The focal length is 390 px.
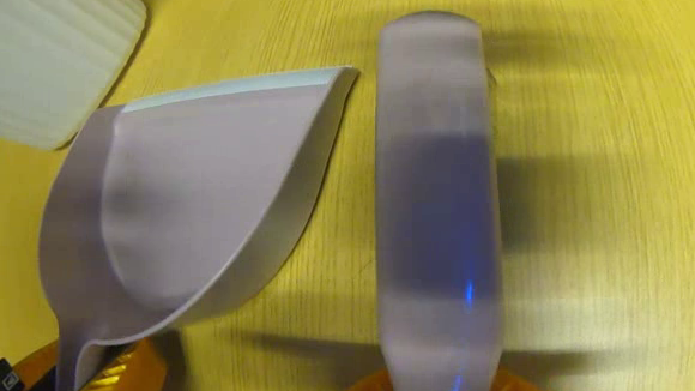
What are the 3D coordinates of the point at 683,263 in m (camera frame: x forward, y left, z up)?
(0.108, -0.134, -0.030)

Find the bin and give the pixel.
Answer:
[13, 62]

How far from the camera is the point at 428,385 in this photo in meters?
0.081

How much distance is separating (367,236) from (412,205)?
7.4cm

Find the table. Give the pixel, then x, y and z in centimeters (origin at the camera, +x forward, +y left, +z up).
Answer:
(694, 142), at (11.3, -14.6, 3.1)

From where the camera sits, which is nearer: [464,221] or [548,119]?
[464,221]

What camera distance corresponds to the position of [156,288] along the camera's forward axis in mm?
201

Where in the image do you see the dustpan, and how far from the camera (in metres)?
[191, 200], 0.203 metres

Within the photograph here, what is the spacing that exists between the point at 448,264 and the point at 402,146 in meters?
0.035

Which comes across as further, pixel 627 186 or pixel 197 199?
pixel 197 199

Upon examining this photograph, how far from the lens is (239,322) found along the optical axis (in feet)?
0.581

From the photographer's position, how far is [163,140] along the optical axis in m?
0.222

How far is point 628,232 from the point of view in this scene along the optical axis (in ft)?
0.396

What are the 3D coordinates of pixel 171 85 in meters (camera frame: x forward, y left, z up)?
(0.236, 0.125, 0.085)

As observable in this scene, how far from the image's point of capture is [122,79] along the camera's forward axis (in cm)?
26.7

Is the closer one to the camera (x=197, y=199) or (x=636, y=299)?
(x=636, y=299)

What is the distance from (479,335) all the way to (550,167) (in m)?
0.094

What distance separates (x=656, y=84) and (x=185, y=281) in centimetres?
26.2

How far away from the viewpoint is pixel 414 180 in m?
0.092

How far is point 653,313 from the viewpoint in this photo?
0.109 meters
